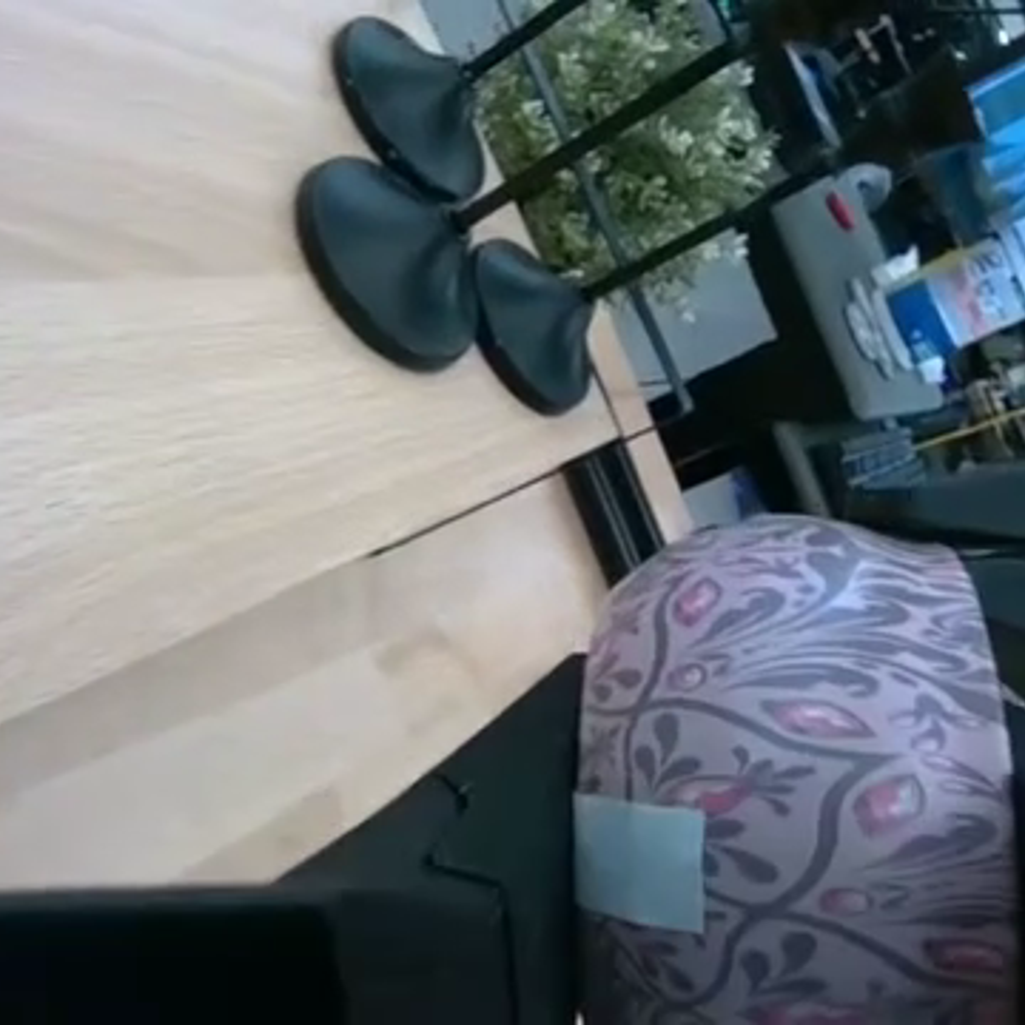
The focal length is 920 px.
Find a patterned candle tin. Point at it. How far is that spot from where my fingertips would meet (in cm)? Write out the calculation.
Where the fingertips would meet: at (731, 683), depth ~ 11.0 cm
Patterned candle tin: at (804, 755), depth ~ 7.3 cm
Forward = object depth - fingertip depth = 7.3 - 11.0 = -3.7 cm
Right of the fingertips ~ 0.3 cm
Down from the fingertips ~ 0.0 cm
Distance = sqrt(forward**2 + right**2 + down**2) = sqrt((-3.7)**2 + 0.3**2 + 0.0**2) = 3.7 cm
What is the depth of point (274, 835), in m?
0.348
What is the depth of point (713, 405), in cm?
96.4
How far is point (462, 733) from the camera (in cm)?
45.8
